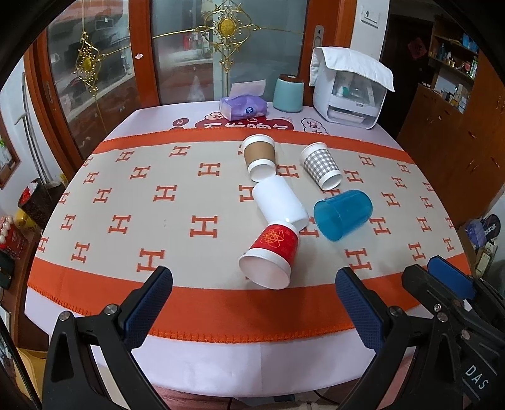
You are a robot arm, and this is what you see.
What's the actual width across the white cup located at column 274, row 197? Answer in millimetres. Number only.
60
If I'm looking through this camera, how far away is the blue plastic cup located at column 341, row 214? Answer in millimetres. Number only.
275
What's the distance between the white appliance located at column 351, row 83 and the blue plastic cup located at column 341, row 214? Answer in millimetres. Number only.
558
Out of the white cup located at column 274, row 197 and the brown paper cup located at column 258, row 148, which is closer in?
white cup
